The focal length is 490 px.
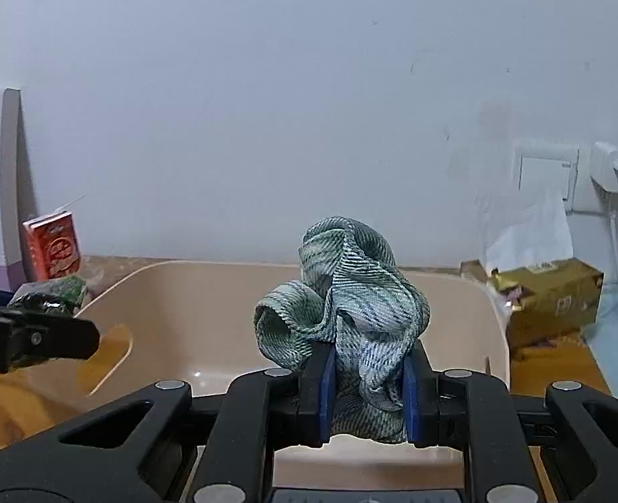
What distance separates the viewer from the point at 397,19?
567 millimetres

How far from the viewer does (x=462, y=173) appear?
0.622 metres

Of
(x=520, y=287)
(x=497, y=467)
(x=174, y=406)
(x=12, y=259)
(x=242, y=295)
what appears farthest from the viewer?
(x=12, y=259)

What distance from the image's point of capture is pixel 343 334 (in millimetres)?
130

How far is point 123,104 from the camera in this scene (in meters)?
0.696

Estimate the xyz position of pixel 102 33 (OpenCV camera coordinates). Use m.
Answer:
(-0.325, -0.325, 0.660)

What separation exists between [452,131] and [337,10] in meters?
0.215

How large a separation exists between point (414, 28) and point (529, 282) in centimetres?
34.0

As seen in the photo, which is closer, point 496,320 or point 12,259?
point 496,320

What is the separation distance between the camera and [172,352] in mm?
454

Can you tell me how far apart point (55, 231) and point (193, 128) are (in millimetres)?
249

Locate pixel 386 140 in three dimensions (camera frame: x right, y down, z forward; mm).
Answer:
(99, -145, 630)

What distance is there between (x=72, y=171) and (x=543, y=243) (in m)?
0.718

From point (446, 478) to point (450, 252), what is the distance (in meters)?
0.491

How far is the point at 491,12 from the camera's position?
53.4cm

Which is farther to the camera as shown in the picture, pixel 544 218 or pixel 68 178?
pixel 68 178

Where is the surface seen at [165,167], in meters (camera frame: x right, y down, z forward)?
(-0.218, -0.123, 0.719)

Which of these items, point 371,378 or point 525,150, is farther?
point 525,150

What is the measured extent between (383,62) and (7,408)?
0.590 meters

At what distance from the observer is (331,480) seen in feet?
0.705

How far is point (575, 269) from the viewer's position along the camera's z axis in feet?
1.584

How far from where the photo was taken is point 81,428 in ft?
0.250

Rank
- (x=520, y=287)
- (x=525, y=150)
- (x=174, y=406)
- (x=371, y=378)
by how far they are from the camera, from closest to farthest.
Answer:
(x=174, y=406)
(x=371, y=378)
(x=520, y=287)
(x=525, y=150)
